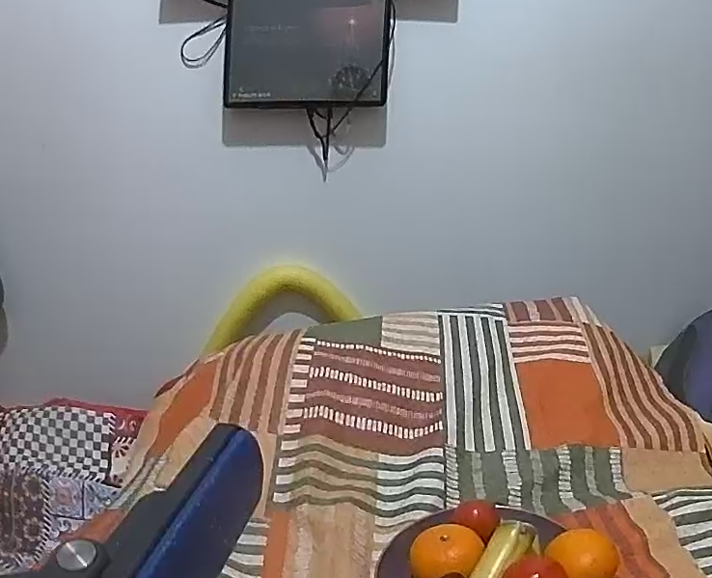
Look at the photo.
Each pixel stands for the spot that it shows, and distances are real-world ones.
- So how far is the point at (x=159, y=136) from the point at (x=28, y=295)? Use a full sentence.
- In the real scene, the point at (x=159, y=136) and the point at (x=28, y=295) are separated by 0.60 m, point to point.
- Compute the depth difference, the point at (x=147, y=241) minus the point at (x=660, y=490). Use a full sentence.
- How much farther the point at (x=147, y=241) is than the point at (x=660, y=490) from the camera: 0.90 m.
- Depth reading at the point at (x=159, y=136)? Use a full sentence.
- The distance from the camera to the point at (x=159, y=136) comes out to 1.42 m.
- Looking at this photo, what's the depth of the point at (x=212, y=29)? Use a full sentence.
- Along the camera's viewing axis, the point at (x=212, y=29) is 1.35 m out.
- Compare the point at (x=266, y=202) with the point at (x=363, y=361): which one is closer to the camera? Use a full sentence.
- Depth-wise, of the point at (x=266, y=202) and the point at (x=363, y=361), the nearer is the point at (x=363, y=361).
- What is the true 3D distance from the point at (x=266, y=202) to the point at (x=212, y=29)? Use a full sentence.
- Measured in 3D, the distance from the point at (x=266, y=202) to the point at (x=212, y=29) is 0.46 m.
